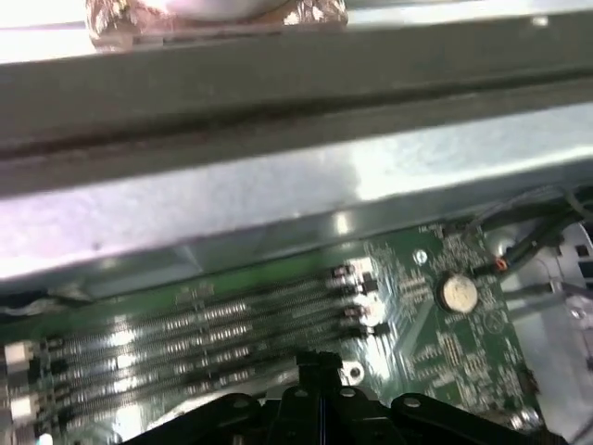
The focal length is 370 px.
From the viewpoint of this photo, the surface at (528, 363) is 22 cm away.
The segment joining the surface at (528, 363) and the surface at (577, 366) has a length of 3 cm.
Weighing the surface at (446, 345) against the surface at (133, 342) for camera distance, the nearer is the surface at (133, 342).
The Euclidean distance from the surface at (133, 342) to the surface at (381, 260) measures 13 cm.
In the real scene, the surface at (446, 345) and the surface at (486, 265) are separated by 5 cm, point to point.
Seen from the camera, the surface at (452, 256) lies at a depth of 21 cm.
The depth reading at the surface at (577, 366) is 22 cm.
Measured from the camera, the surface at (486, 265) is 20 cm away.
